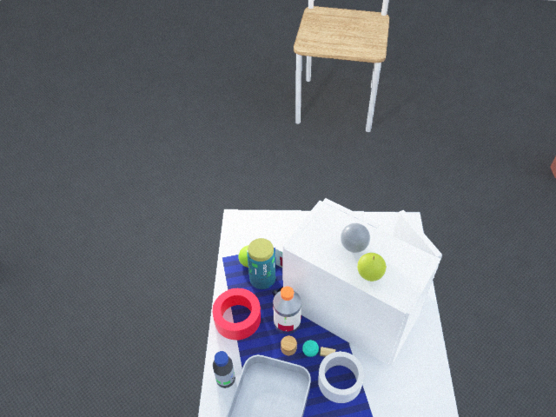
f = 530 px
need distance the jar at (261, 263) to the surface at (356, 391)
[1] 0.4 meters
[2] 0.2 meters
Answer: [1] 0.4 meters
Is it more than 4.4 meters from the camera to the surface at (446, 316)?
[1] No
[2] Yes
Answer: [1] No
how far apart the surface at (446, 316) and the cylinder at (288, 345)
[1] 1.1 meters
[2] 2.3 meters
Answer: [1] 1.1 meters
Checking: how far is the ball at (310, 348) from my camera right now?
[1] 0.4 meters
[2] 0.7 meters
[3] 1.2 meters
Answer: [3] 1.2 meters
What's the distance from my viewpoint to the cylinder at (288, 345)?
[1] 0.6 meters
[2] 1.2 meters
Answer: [2] 1.2 meters
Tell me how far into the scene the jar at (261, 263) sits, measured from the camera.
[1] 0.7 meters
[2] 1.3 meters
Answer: [2] 1.3 meters
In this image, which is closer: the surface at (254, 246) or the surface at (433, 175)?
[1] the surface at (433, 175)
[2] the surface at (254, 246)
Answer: [2] the surface at (254, 246)
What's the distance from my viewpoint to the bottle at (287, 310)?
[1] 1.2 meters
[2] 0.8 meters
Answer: [1] 1.2 meters
